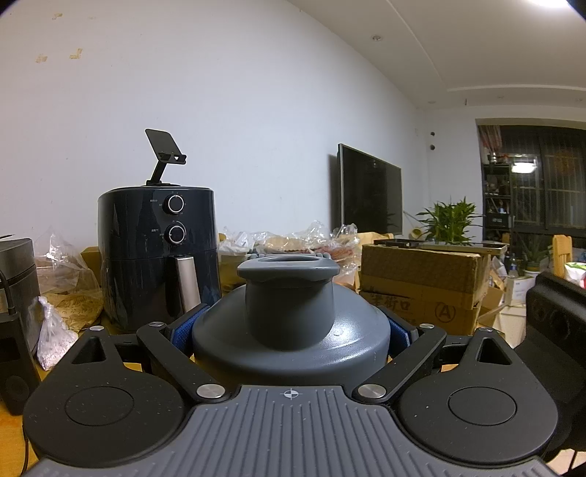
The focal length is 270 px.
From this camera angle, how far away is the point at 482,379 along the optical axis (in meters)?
0.06

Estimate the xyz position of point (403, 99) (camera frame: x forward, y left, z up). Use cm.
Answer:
(241.5, -119.7, 157.1)

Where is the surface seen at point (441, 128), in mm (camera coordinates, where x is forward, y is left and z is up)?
(2720, -1830, 1444)

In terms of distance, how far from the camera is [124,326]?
455 millimetres

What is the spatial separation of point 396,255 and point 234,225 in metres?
0.80

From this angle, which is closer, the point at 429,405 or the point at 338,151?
the point at 429,405

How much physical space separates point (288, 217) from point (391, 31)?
1679mm

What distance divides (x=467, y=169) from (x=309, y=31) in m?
2.37

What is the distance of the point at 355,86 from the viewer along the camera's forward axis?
69.12 inches

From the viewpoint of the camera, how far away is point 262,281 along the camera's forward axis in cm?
8.3

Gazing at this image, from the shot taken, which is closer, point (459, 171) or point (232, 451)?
point (232, 451)

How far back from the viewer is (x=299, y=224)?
1.44 meters

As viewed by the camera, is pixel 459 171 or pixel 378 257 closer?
pixel 378 257

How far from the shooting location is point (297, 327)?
8.4cm

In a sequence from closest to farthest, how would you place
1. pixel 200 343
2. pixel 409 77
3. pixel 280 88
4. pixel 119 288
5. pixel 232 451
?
pixel 232 451, pixel 200 343, pixel 119 288, pixel 280 88, pixel 409 77

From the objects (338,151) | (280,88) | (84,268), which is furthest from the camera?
(338,151)

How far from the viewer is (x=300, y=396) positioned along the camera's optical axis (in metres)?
0.06

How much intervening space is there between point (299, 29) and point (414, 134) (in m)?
1.84

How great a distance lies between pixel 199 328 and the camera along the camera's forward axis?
3.87 inches

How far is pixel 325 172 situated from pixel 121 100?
1.16 m

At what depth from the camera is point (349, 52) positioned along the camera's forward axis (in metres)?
1.70

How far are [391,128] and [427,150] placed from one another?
103.9cm

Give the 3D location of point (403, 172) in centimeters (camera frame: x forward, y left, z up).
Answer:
(236.8, -106.8, 71.0)
